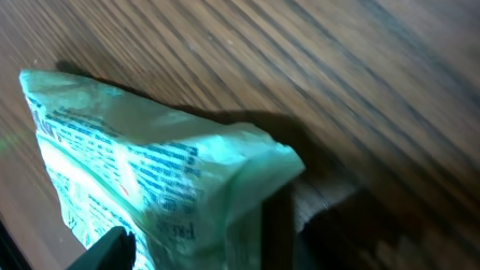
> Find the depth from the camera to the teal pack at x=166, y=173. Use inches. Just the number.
3.3
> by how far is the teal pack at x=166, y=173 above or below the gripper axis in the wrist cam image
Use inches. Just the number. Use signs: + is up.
0.9
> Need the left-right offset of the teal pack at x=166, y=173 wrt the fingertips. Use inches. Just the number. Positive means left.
0.5
